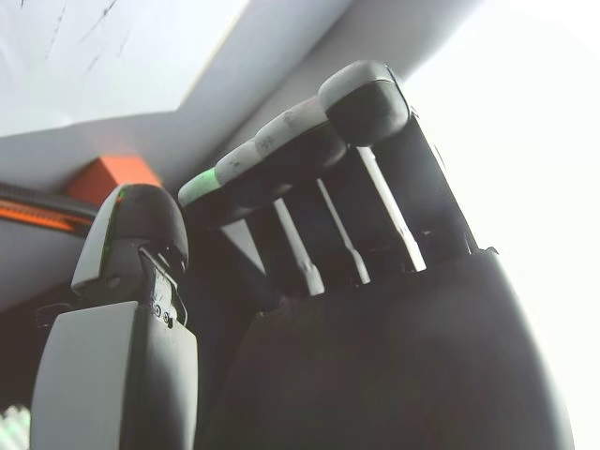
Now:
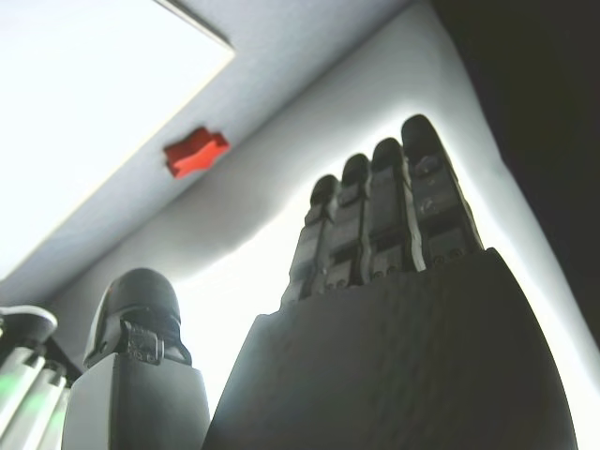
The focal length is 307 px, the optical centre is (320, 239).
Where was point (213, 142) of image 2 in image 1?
out of view
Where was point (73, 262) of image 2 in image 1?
[223, 118]
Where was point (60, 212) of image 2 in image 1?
[228, 16]
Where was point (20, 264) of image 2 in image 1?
[187, 97]
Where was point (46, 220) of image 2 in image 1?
[216, 25]
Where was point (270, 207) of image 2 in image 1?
[426, 40]
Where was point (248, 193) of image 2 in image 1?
[400, 24]
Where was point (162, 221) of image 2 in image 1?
[301, 76]
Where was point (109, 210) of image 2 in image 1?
[262, 38]
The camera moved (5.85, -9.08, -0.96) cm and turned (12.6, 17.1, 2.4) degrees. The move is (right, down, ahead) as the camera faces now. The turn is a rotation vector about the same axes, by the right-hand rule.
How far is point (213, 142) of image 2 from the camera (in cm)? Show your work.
Match in image 1: out of view, so can't triangulate
Estimated depth ≈ 27.3 cm
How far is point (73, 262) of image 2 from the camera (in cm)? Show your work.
Match in image 1: (223, 118)
Lens distortion: small
With the camera's turn undone = (223, 118) rotated by (-12.6, -17.1, -2.4) degrees = (114, 185)
Parallax in y = 185 - 262 = -77 px
Pixels from centre = 185 - 239 = -54 px
Depth = (focal length × move down - pixels from centre × move ahead) / parallax = (307 × (-9.08) - (-54) × (-0.96)) / (-77) = (-2787.56 - 51.84) / (-77) = -2839.4 / (-77) = 36.9 cm
